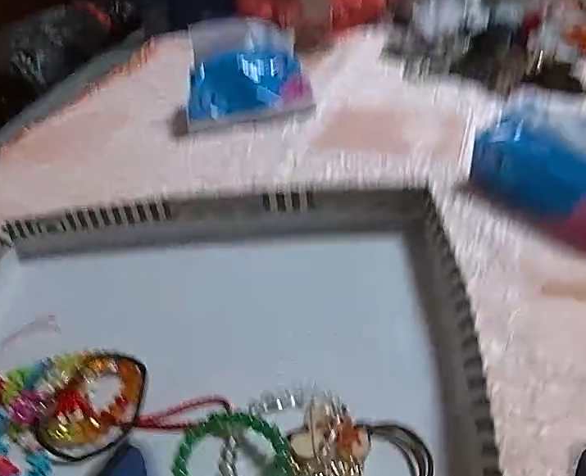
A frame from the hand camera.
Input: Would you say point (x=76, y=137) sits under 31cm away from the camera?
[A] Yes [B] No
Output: B
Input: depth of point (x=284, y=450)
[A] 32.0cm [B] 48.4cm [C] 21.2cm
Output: C
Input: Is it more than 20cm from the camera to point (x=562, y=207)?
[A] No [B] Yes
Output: B
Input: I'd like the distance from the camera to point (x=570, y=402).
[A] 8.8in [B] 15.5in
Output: A
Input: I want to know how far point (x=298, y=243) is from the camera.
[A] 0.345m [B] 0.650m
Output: A
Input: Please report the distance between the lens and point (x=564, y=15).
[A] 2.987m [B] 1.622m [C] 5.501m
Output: B
